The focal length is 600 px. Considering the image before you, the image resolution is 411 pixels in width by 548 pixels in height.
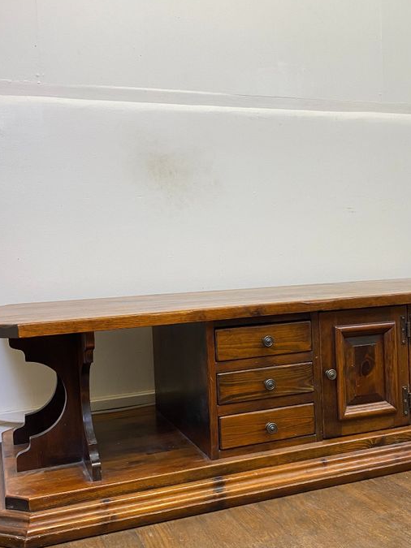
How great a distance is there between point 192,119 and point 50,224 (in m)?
0.66

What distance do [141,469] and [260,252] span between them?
3.55ft

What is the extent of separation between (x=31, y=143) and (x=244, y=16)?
3.21 feet

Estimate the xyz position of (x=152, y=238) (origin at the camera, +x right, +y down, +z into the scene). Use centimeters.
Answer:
(-19, -13, 224)

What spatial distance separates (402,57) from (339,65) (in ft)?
1.07

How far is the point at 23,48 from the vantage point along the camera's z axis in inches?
83.8

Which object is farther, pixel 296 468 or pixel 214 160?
pixel 214 160

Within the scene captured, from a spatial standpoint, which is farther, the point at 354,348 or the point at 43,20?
the point at 43,20

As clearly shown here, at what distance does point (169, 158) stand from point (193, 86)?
30 centimetres

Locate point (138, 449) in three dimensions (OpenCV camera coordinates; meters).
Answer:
(-0.19, 0.50, 1.72)

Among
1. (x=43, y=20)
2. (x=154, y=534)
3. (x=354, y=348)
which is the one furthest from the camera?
(x=43, y=20)

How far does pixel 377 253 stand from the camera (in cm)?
256

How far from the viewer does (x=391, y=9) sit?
2606 millimetres

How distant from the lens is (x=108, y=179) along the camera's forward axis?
2198 millimetres

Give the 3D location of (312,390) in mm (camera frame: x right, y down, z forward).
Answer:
(300, 329, 1676)

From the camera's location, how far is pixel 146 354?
227cm

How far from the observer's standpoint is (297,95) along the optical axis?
2.46 m

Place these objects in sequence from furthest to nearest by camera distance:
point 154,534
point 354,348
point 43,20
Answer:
point 43,20 → point 354,348 → point 154,534

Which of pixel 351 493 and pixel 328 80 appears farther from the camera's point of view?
pixel 328 80

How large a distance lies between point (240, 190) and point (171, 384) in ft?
2.76

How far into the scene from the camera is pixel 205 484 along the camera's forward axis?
1.52m

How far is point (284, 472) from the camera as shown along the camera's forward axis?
1.58 meters

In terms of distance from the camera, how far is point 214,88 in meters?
2.35
